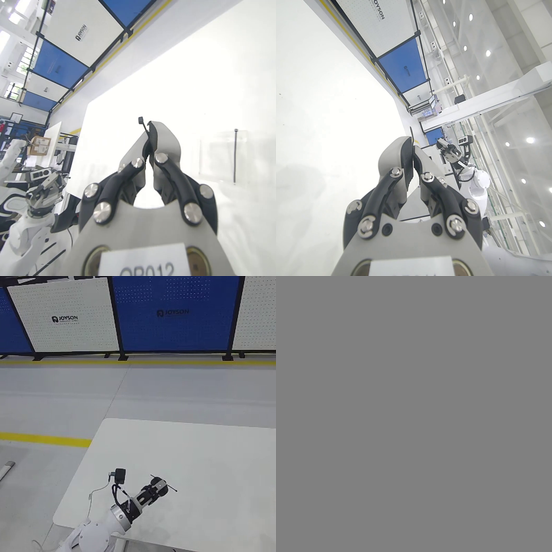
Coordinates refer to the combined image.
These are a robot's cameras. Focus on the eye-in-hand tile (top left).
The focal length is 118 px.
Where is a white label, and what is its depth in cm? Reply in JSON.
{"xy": [142, 261], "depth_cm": 4.4}
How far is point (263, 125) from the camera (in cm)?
21.9
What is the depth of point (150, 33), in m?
1.760
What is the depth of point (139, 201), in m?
0.341
